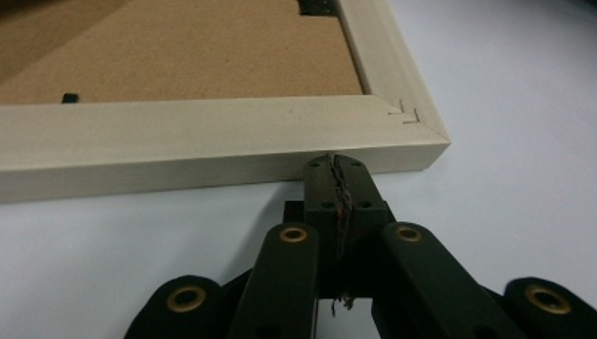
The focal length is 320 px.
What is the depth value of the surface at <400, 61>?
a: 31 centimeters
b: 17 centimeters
b
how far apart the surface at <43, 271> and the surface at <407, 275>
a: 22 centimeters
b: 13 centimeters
b
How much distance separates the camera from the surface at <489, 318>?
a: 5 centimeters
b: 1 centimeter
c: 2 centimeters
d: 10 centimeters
a
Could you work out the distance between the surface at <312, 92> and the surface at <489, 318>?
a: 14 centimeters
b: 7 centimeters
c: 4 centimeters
a
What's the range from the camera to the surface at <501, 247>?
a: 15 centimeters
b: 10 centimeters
a
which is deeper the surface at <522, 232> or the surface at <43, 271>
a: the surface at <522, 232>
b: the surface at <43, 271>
a
